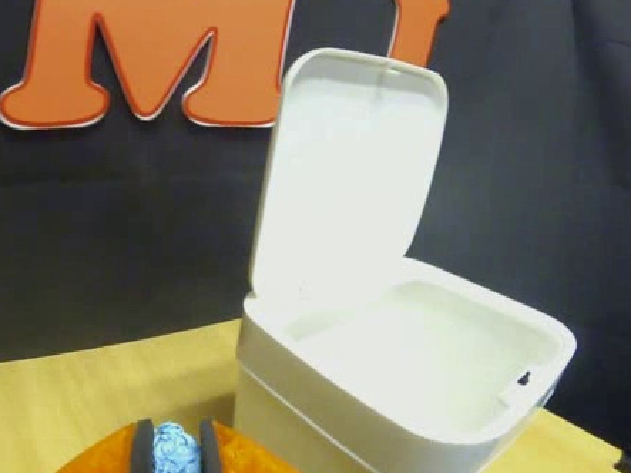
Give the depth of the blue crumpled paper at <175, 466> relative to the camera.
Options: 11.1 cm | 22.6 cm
11.1 cm
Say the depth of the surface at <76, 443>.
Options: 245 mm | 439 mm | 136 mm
439 mm
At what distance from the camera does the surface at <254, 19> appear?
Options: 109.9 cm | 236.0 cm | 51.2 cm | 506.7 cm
51.2 cm
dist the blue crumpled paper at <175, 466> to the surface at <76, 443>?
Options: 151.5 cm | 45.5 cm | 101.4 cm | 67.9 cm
45.5 cm
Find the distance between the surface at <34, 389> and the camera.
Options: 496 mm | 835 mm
496 mm
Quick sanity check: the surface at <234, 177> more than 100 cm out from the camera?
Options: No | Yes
No
